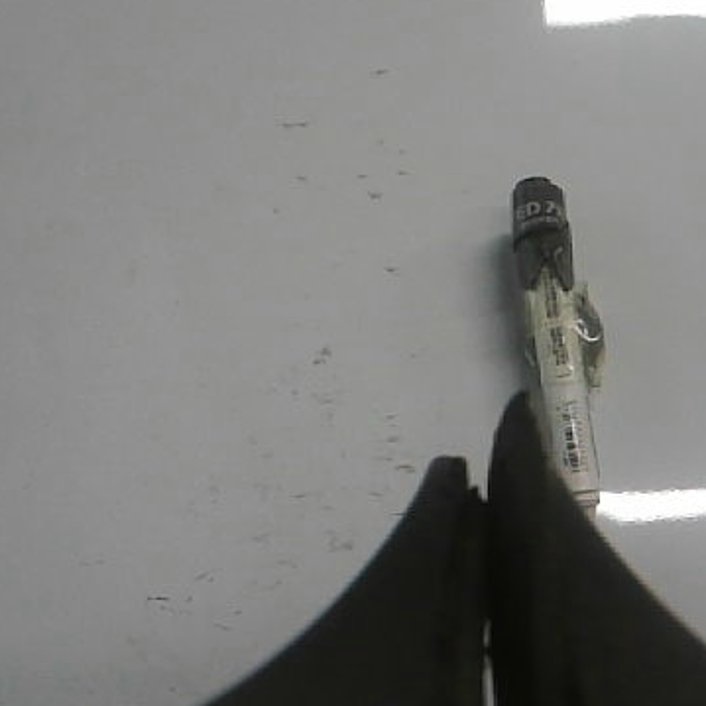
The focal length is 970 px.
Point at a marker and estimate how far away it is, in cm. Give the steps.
Location: (561, 319)
Edge pixels: (529, 349), (603, 339)
Apparent size = √((603 - 529)² + (349 - 339)²) = 75 px
Actual size ≈ 2.8 cm
Distance = focal length · actual size / apparent size = 970 · 2.8 / 75 = 36.2 cm
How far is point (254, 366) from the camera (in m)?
0.351
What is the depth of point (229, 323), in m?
0.354
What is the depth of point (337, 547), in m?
0.336
